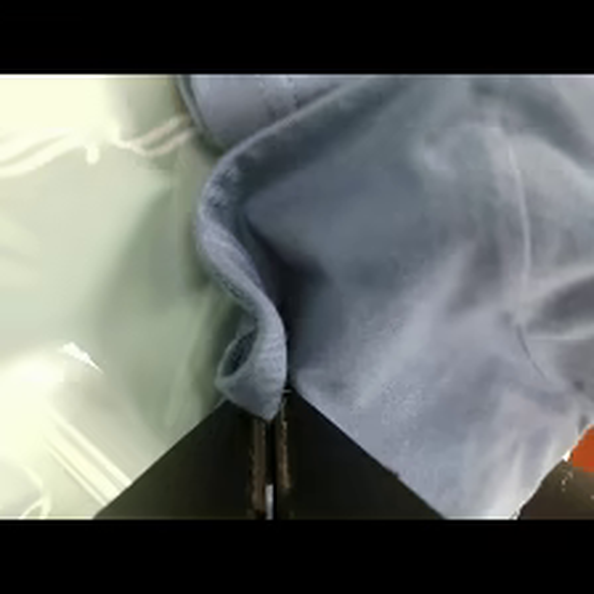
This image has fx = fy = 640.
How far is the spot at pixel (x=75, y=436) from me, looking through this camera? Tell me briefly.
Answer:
Estimated at 7.0 inches.
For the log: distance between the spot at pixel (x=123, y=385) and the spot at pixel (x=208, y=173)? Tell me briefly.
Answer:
roughly 2.6 inches
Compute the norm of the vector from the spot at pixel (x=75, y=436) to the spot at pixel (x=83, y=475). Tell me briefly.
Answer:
roughly 0.6 inches
